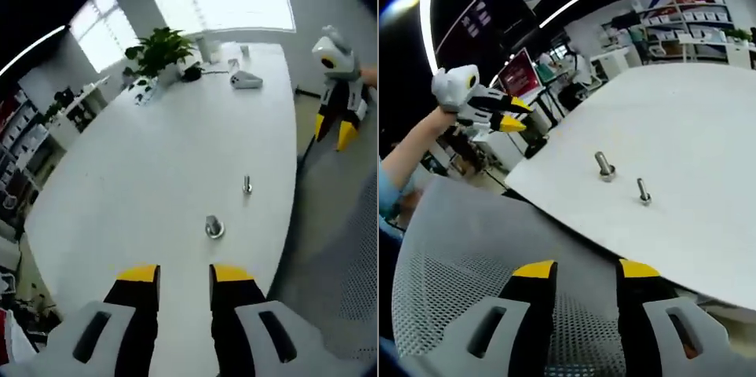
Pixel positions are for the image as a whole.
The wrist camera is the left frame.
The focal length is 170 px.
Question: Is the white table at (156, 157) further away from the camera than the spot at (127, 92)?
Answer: No.

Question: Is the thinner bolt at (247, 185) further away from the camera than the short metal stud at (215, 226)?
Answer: Yes.

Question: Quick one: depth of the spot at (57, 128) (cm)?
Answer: Estimated at 209.3 cm.

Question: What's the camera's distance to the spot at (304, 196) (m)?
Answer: Close to 0.307 m.

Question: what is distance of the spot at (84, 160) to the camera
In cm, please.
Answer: Around 68.8 cm.

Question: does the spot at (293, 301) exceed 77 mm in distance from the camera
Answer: Yes.

